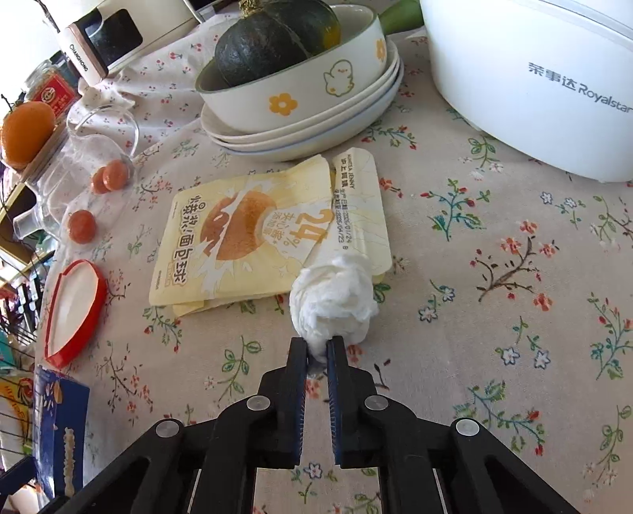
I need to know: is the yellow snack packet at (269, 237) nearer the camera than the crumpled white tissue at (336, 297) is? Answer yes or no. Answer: no
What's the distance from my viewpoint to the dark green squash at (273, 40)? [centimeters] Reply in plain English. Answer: Around 14 cm.
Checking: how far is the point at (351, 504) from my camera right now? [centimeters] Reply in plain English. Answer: 10 cm or so.
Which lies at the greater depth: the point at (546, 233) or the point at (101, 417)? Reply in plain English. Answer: The point at (101, 417), it's more distant.
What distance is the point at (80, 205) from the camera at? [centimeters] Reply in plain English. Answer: Around 32 cm.
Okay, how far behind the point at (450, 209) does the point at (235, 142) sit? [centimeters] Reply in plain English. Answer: 4 cm, approximately.
